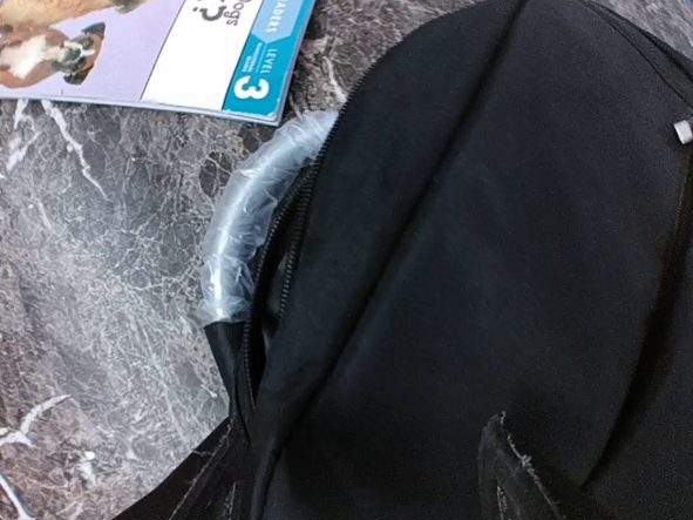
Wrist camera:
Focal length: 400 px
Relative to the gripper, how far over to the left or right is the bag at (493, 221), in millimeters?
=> right: 39 mm
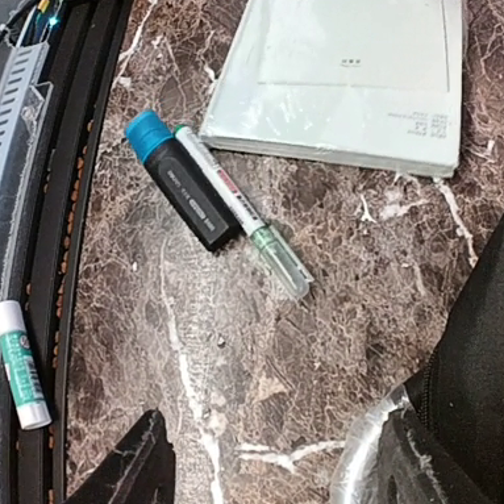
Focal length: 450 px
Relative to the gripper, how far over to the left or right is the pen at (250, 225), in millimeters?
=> left: 14 mm
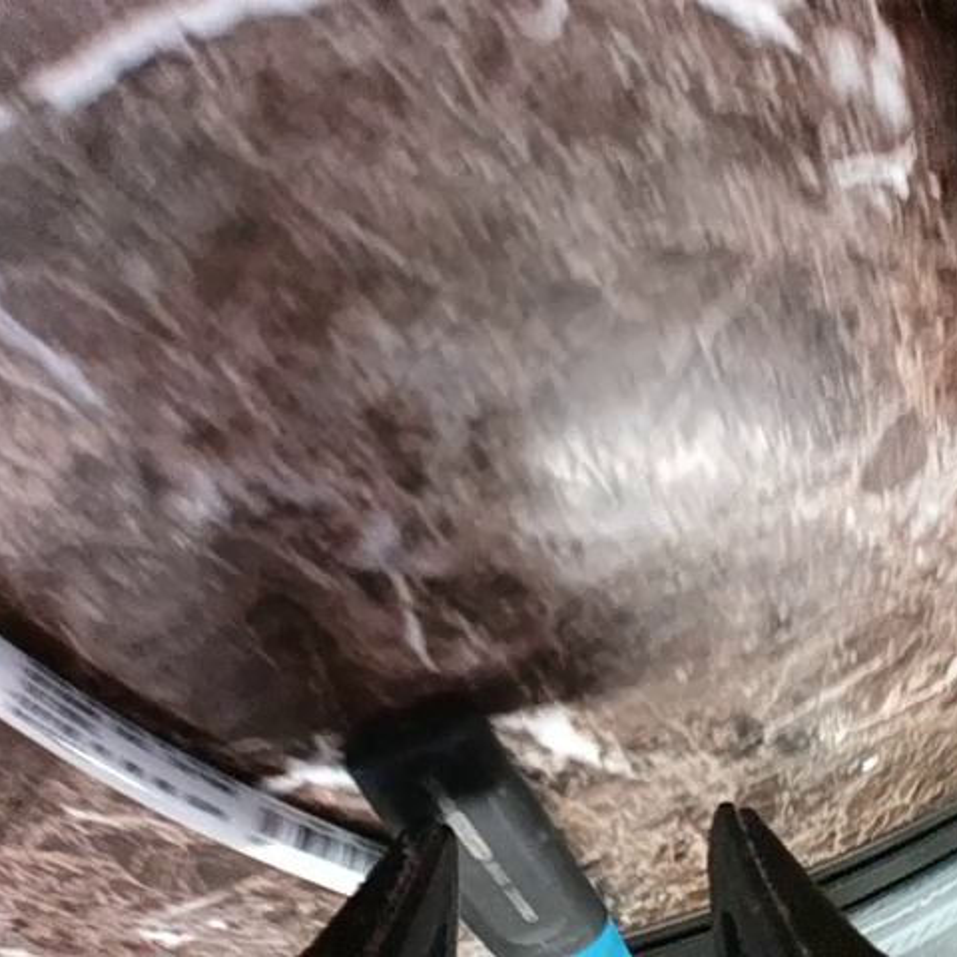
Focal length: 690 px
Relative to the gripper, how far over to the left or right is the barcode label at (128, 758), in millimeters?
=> left: 71 mm
